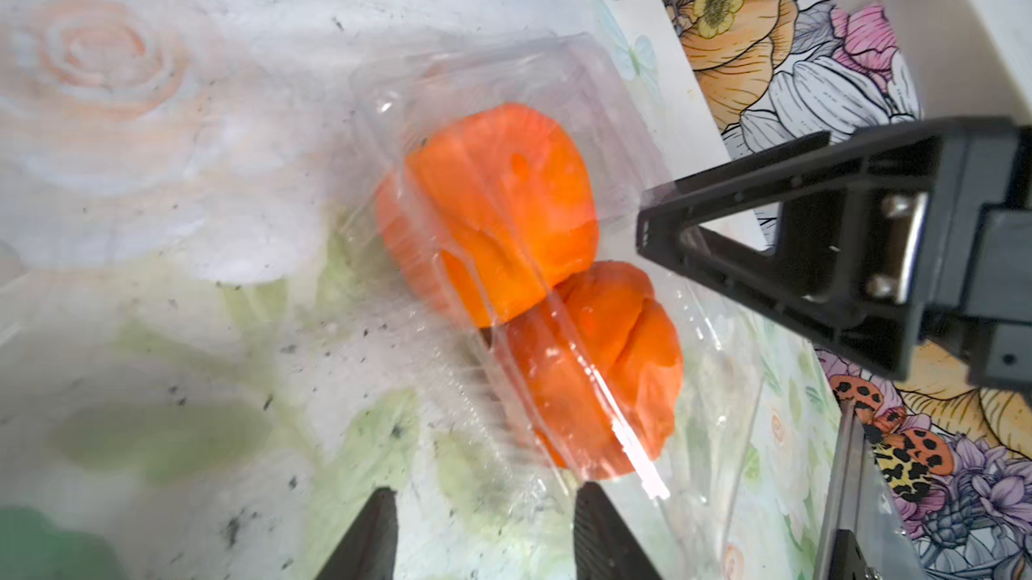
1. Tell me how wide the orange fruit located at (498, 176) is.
7.4 cm
